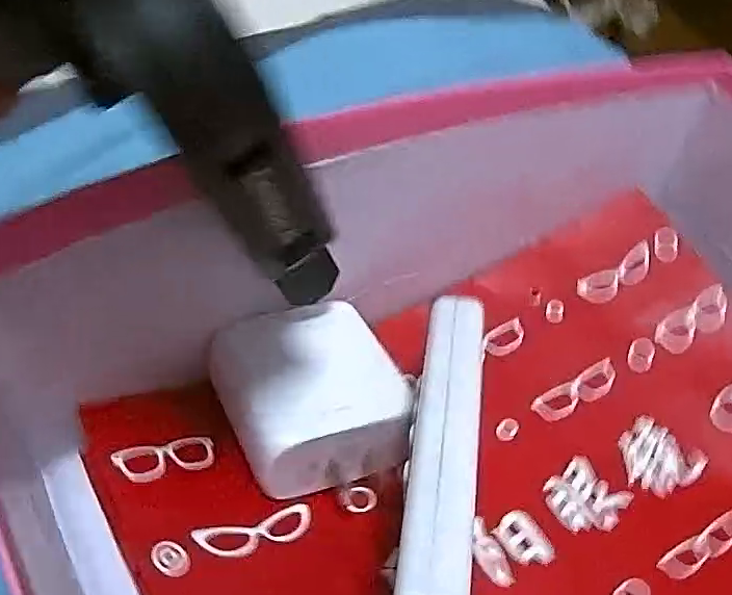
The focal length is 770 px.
distance camera to the surface at column 705, row 391 ... 10.7 inches
farther from viewpoint the surface at column 546, row 347 vs the surface at column 268, row 338 ... the surface at column 546, row 347
distance camera to the surface at column 648, row 316 ... 11.3 inches
estimated 3D distance, the surface at column 281, row 592 to the surface at column 724, row 230 ... 8.7 inches
the surface at column 281, row 592 depth from viewpoint ... 8.3 inches
camera-to-surface at column 663, row 482 distance ... 9.8 inches
range to the surface at column 724, row 230 ... 11.5 inches
the surface at column 268, row 338 → the surface at column 705, row 391 length ... 6.4 inches
